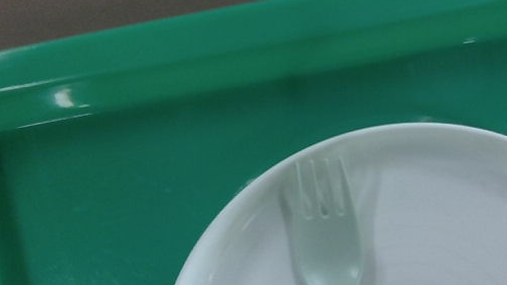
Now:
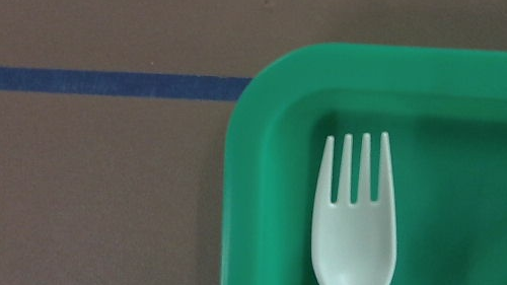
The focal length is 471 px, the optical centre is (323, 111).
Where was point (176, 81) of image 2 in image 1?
out of view
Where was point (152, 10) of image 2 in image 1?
out of view
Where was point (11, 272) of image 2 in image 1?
out of view
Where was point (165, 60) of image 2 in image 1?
out of view
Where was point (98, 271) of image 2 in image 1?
out of view
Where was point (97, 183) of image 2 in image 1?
out of view
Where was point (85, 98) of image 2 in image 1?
out of view
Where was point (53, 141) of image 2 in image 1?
out of view
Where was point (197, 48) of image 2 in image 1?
out of view
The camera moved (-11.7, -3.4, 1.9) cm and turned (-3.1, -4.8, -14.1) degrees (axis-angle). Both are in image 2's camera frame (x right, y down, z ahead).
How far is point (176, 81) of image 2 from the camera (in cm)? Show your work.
In image 1: out of view, so can't triangulate
Depth ≈ 18.2 cm
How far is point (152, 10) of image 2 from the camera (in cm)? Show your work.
In image 1: out of view, so can't triangulate
Depth ≈ 18.0 cm
